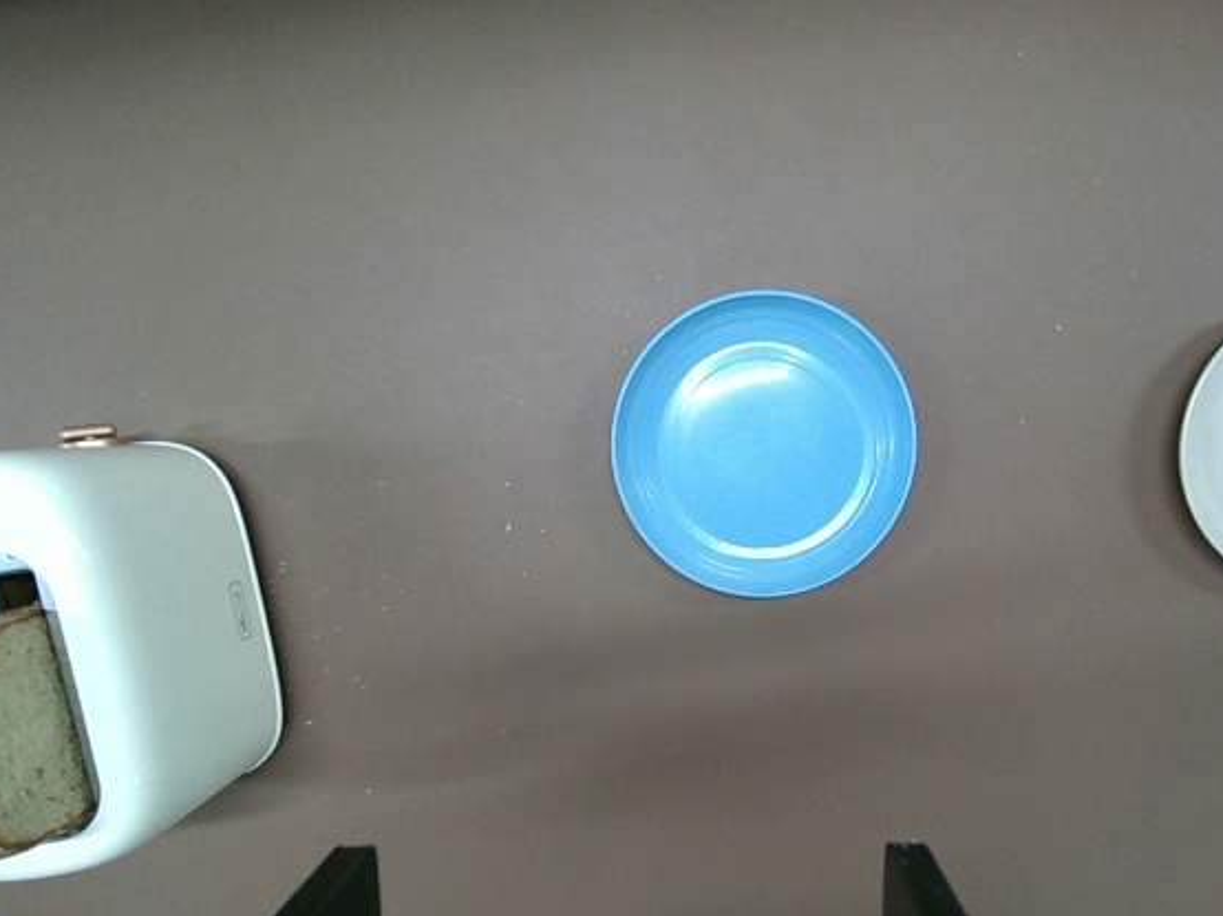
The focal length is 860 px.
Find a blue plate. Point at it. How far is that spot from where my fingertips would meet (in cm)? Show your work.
Where the fingertips would meet: at (635, 862), depth ≈ 16.4 cm
Blue plate: at (762, 418), depth ≈ 56.8 cm
Ahead = object depth − fingertip depth = 56.8 − 16.4 = 40.4 cm
Right of the fingertips ≈ 5.9 cm
Down from the fingertips ≈ -14.2 cm
Distance = √(ahead² + right² + down²) = √(40.4² + 5.9² + (-14.2)²) = 43.2 cm
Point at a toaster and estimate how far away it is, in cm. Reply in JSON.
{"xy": [104, 528], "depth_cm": 43.9}
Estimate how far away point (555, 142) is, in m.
0.55
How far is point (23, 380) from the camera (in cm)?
56.7
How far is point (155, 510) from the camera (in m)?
0.48
